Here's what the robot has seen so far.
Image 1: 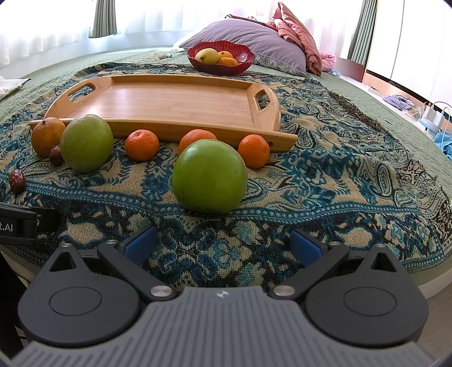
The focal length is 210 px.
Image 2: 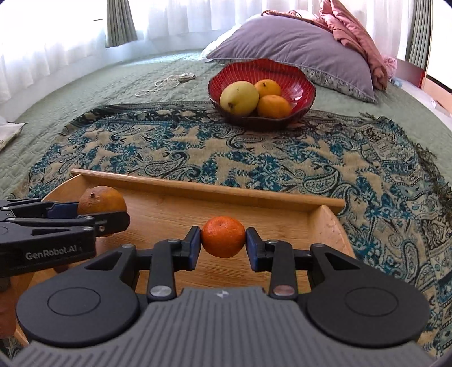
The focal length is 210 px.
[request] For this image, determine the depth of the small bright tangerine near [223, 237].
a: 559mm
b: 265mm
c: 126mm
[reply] c: 126mm
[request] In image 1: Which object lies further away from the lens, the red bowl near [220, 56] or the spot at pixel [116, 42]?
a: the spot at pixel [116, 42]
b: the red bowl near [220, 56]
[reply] a: the spot at pixel [116, 42]
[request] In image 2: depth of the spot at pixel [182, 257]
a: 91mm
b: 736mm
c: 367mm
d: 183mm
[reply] a: 91mm
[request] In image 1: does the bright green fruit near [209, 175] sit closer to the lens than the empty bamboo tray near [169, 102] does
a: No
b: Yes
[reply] b: Yes
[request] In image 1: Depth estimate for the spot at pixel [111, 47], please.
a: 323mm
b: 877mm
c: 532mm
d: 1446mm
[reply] d: 1446mm
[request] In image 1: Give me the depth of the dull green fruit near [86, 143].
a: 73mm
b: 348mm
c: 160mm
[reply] c: 160mm
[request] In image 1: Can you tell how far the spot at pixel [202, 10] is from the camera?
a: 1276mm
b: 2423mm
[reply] a: 1276mm
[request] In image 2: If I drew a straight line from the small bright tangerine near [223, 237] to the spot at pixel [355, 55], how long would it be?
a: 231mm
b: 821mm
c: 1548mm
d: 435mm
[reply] b: 821mm
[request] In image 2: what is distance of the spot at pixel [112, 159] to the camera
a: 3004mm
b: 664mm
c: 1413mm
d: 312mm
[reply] d: 312mm
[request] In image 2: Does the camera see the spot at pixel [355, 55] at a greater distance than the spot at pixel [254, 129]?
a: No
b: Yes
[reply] b: Yes
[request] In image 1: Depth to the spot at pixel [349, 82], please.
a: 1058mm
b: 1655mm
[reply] a: 1058mm
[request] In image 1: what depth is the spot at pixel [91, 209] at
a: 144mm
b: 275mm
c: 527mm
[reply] a: 144mm
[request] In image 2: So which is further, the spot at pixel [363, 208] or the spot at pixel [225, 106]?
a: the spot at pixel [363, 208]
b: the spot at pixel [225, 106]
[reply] b: the spot at pixel [225, 106]
